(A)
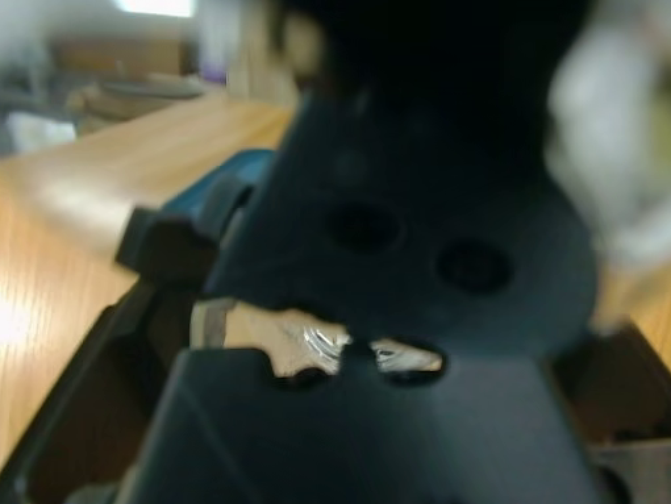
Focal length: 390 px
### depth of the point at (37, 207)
~8.3 inches.

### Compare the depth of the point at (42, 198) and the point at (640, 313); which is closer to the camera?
The point at (640, 313).

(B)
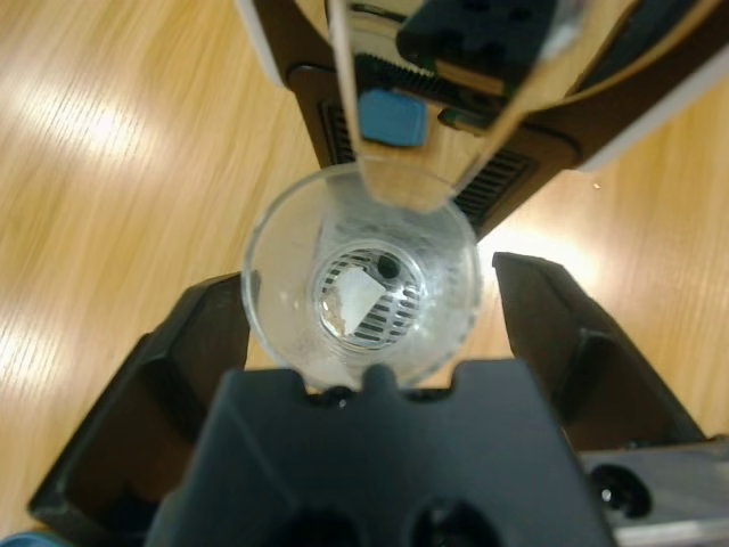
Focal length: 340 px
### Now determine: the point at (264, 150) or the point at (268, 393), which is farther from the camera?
The point at (264, 150).

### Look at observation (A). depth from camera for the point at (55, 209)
~8.3 inches.

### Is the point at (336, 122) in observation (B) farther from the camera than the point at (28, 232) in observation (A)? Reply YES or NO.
NO.

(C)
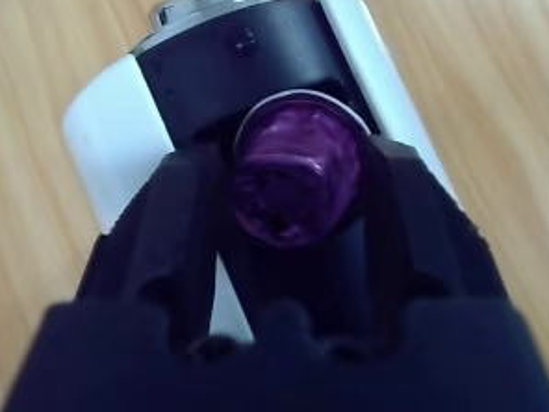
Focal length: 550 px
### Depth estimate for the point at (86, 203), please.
~13.0 inches.

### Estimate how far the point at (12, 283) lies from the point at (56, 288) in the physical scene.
~1.0 inches.

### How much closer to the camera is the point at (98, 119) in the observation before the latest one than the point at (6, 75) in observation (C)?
4.3 inches.

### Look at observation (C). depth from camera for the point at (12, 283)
~12.6 inches.

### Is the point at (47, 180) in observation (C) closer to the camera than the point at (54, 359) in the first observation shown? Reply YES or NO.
NO.

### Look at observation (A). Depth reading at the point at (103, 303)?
~8.2 inches.

